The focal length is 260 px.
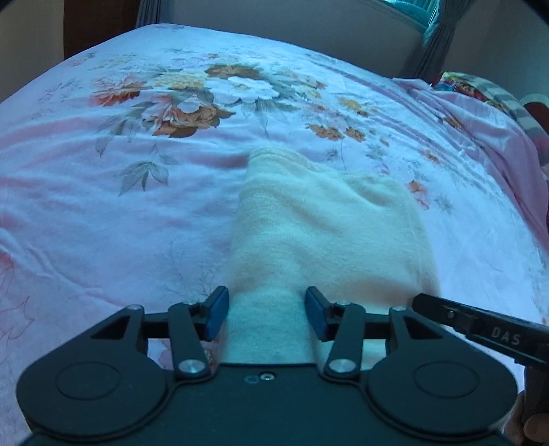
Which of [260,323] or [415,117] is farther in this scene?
[415,117]

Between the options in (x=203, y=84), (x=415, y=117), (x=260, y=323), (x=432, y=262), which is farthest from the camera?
(x=415, y=117)

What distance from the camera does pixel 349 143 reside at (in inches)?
14.53

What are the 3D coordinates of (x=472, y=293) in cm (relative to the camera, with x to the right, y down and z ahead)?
(26.2, 7.8, 24.2)

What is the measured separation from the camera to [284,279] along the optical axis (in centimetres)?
16.0

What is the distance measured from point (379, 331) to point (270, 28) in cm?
185.3

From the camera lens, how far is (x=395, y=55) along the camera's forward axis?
1336 mm

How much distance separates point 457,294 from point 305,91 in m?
0.466

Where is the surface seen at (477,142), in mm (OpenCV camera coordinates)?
(702, -303, 600)

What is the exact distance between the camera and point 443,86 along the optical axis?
2.534 feet

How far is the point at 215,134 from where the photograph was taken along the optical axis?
0.305 metres

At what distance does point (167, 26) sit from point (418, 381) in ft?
4.069

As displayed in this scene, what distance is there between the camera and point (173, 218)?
216 mm

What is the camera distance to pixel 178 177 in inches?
9.74

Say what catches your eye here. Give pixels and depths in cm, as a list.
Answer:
- cream garment (319, 233): 19.2 cm
- pink floral bedspread (120, 213): 20.6 cm

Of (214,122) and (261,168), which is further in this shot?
(214,122)

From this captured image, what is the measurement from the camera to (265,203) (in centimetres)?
19.7

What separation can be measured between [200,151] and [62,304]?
21.6cm
